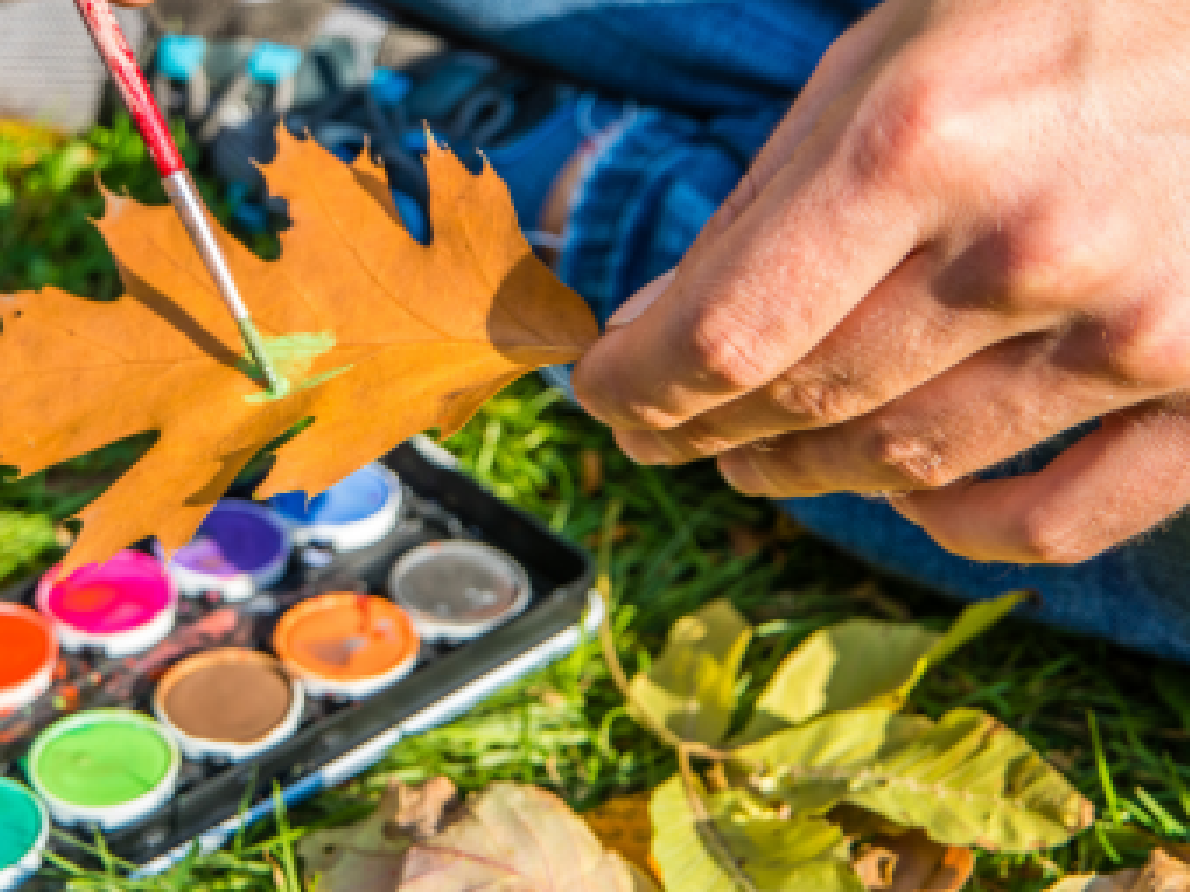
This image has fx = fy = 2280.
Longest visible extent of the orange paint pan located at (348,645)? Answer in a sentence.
The true length of the orange paint pan located at (348,645), not its pixel size, is 30 mm.
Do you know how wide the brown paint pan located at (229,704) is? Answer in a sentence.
Measured across, the brown paint pan located at (229,704) comes to 29 mm.
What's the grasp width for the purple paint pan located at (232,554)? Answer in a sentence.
The span of the purple paint pan located at (232,554) from edge to edge is 26 mm.
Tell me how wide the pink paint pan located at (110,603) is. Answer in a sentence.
Side to side, the width of the pink paint pan located at (110,603) is about 29 mm.
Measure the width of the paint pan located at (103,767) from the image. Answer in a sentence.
The span of the paint pan located at (103,767) from edge to edge is 29 mm.
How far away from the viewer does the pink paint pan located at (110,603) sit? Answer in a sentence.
The pink paint pan located at (110,603) lies at roughly 476 mm from the camera.
